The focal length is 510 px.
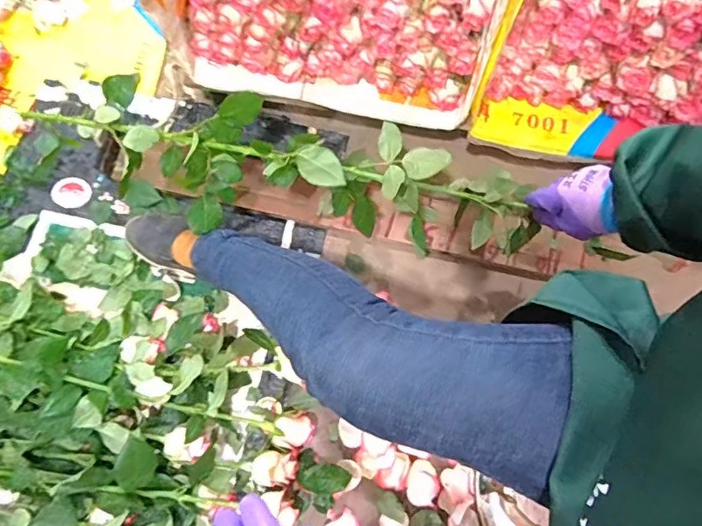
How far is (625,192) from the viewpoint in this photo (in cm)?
50.8

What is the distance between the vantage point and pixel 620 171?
0.51 meters

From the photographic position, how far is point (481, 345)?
1.335 feet

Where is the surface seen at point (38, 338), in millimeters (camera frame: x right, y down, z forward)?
(-446, 108, 744)

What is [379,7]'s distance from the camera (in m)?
0.62

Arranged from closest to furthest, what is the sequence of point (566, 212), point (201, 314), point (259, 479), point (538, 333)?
point (538, 333)
point (566, 212)
point (259, 479)
point (201, 314)

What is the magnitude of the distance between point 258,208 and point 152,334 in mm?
246

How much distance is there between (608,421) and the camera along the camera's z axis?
1.274 feet

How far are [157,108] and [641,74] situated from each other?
2.413 ft

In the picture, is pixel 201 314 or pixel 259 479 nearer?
pixel 259 479

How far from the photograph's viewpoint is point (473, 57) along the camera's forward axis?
0.67 m

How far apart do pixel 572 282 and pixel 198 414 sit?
503 mm

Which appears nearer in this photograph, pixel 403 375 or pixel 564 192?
pixel 403 375

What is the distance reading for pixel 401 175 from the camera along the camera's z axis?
0.64 m

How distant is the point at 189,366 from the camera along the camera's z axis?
705mm

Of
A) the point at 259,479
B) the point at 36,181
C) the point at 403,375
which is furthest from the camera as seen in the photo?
the point at 36,181

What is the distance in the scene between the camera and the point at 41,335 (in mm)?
745

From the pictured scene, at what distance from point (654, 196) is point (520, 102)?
32.4 centimetres

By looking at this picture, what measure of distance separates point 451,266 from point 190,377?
41.2 cm

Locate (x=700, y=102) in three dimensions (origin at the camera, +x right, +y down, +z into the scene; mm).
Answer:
(465, -213, 677)

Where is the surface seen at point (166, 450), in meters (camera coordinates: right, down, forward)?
(-0.240, 0.245, 0.678)

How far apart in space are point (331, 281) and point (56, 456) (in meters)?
0.52

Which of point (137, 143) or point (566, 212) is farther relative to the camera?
point (137, 143)
